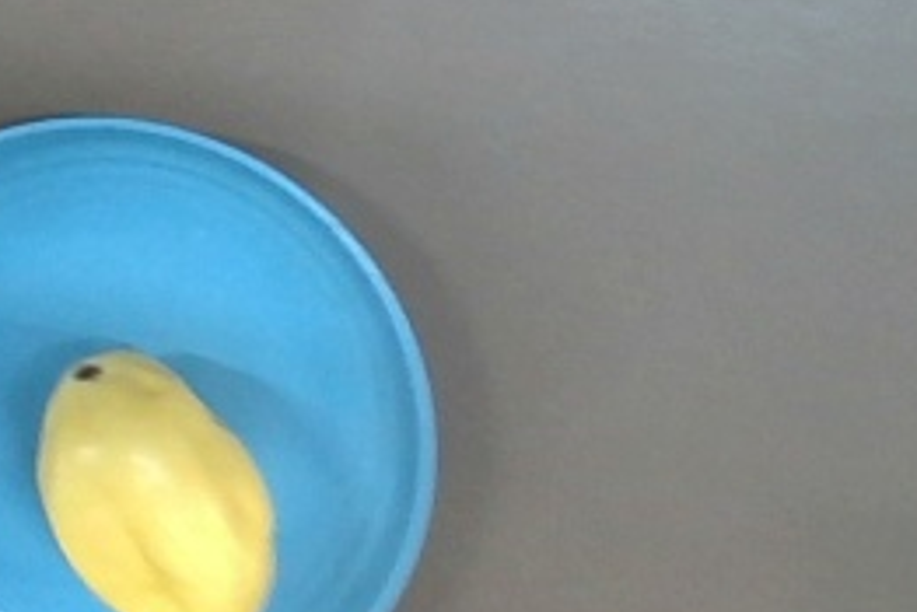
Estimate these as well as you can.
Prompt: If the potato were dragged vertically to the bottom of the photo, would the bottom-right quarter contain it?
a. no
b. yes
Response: a

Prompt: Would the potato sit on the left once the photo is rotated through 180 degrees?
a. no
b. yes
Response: a

